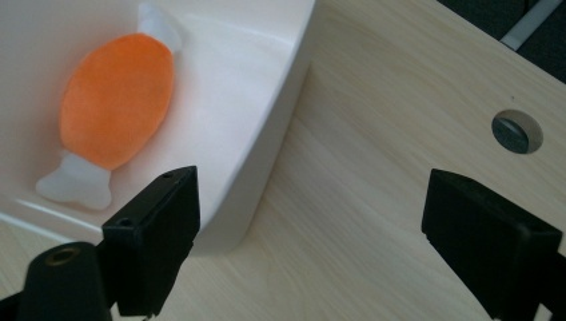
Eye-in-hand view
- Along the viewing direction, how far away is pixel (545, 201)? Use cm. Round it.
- Estimated at 27 cm.
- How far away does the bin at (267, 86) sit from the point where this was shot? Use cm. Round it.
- 31 cm from the camera.
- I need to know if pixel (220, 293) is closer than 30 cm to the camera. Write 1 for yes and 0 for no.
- 1
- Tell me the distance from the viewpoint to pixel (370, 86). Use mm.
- Depth: 310 mm.
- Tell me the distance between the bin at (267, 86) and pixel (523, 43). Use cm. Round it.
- The distance is about 130 cm.
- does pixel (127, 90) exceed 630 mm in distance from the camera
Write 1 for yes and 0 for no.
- 0
